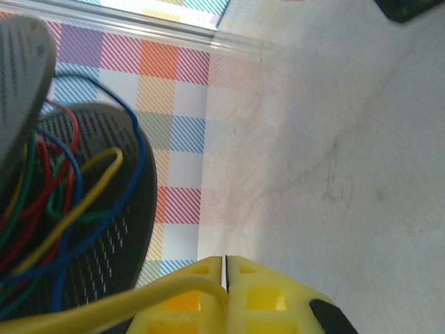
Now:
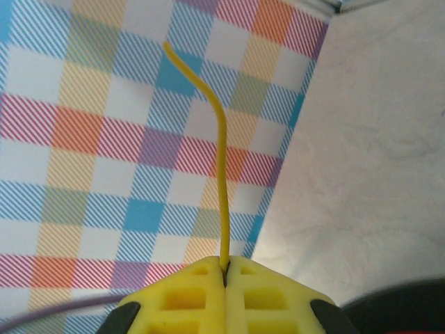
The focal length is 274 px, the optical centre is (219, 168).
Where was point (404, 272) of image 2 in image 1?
[268, 248]
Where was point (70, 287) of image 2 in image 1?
out of view
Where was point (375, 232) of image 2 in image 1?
[247, 214]
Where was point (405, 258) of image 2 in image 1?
[266, 230]
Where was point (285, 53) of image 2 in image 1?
[180, 86]
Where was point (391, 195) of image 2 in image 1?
[249, 165]
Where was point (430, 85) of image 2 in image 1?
[252, 45]
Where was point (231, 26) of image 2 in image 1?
[118, 72]
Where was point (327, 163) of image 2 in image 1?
[219, 166]
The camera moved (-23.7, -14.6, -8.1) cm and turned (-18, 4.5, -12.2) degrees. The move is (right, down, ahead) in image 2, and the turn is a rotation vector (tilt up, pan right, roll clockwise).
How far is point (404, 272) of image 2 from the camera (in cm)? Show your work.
In image 1: (268, 248)
Lens distortion: small
Corrected for the turn = (268, 248) rotated by (18, -4.5, 12.2) degrees = (236, 166)
Disparity in x = 236 - 404 = -168 px
Pixels from centre = 236 - 219 = 17 px
Depth = (focal length * move right - pixels from centre * move ahead) / disparity = (274 * (-23.7) - 17 * (-8.1)) / (-168) = (-6493.8 - (-137.7)) / (-168) = -6356.1 / (-168) = 37.8 cm
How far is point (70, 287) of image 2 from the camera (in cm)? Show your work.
In image 1: out of view, so can't triangulate
Estimated depth ~ 67.0 cm
